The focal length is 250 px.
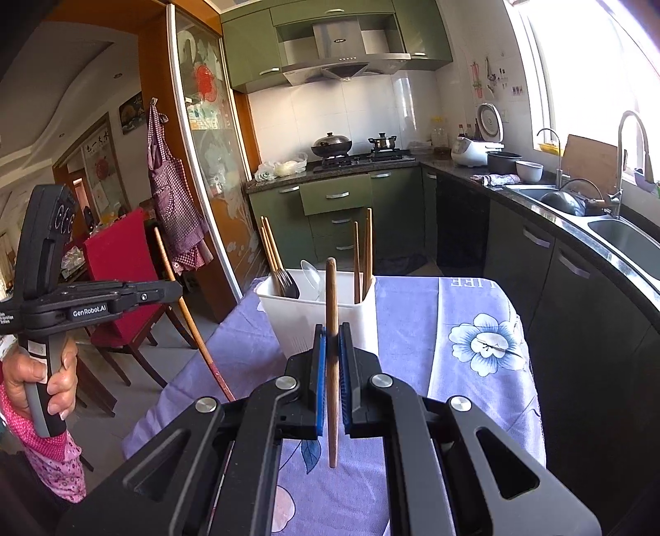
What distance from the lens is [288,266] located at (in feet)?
6.802

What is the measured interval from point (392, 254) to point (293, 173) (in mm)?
1014

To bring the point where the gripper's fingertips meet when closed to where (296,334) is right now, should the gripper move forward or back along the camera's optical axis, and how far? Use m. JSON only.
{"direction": "forward", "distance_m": 0.197}

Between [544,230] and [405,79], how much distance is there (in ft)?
6.534

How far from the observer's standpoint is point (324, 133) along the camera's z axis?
2.001 metres

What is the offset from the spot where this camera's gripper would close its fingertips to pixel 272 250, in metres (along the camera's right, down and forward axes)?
(-0.076, -0.066, 0.210)

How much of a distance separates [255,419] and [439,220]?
1633 mm

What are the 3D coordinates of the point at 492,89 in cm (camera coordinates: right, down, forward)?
(111.0, -122.8, 109.9)

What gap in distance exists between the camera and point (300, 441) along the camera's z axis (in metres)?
0.279

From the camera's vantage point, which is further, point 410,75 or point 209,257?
point 410,75

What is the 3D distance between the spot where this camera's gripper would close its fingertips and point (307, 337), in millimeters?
198

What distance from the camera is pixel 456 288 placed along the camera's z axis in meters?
0.488

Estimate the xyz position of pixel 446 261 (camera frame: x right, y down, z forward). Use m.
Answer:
(0.754, -0.067, 1.488)

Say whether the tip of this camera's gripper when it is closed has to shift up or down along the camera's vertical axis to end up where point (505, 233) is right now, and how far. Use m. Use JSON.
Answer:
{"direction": "up", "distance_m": 0.183}

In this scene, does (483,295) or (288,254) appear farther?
(288,254)

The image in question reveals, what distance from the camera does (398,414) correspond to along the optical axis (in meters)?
0.061

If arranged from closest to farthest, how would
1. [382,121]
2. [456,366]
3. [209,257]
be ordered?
1. [456,366]
2. [209,257]
3. [382,121]

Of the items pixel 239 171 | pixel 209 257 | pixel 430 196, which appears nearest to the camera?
pixel 209 257

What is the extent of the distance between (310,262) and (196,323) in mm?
1040

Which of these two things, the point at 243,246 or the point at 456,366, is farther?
the point at 243,246

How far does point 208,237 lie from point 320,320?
4.170 feet

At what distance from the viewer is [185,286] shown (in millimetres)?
2153

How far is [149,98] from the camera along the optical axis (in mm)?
919

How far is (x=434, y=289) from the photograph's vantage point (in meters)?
0.500

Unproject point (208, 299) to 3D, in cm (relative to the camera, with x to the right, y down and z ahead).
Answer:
(-80.5, 18.8, 158.0)

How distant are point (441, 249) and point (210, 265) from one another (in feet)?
4.794

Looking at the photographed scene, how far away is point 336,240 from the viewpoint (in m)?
1.919
